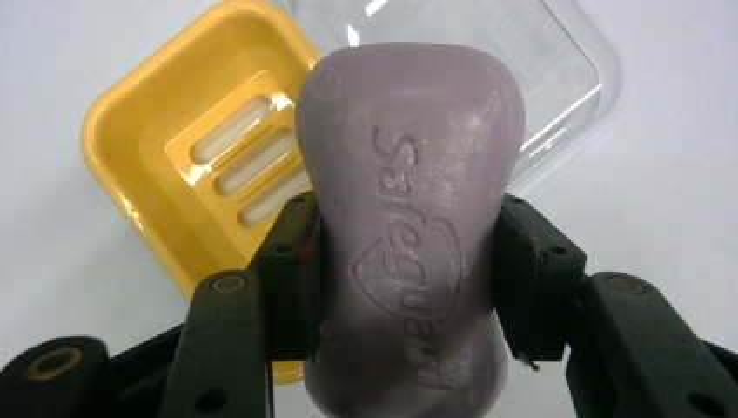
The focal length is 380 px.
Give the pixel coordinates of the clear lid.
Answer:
[557, 79]

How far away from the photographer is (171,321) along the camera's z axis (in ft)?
0.578

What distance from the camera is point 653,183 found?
168mm

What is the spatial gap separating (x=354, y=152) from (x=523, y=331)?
0.156 feet

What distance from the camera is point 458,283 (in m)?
0.072

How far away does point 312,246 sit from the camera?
0.254 ft

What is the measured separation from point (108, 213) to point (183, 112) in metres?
0.064

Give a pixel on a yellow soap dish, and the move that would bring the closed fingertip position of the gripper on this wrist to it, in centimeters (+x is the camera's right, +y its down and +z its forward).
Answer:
(187, 164), offset (-8.8, -2.7, 4.8)

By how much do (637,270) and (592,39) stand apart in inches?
4.16

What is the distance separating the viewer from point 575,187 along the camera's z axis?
6.66 inches

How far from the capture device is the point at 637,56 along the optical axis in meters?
0.166

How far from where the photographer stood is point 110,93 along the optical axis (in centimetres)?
13.4

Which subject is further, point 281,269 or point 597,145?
point 597,145

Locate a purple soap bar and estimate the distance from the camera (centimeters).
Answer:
(409, 235), 7.0 centimeters

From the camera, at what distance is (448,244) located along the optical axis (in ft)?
0.231

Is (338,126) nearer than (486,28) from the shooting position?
Yes

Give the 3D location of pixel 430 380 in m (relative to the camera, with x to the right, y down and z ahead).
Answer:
(0.012, 0.034, 0.074)

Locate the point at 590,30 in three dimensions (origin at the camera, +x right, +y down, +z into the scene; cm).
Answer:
(9.8, -7.9, 16.6)

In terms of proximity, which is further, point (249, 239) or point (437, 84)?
point (249, 239)

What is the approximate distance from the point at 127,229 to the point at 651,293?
19.5cm
